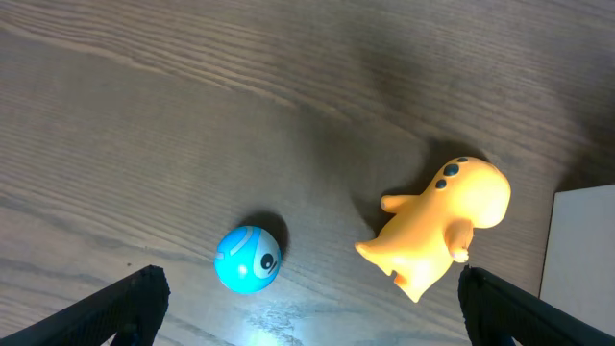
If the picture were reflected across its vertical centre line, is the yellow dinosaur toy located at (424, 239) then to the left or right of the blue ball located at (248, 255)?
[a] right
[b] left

b

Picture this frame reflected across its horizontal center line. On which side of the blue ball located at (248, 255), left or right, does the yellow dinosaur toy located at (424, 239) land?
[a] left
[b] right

b

